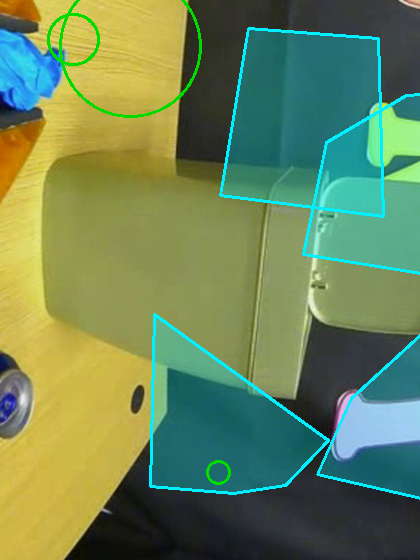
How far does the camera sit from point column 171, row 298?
37.6 centimeters
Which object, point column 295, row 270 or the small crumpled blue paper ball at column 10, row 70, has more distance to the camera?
point column 295, row 270
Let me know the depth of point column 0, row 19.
9.9 centimeters
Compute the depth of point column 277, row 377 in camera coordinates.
36.5 centimeters
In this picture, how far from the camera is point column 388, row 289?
48.0 centimeters
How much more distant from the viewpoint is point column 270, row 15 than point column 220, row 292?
27.3 centimeters
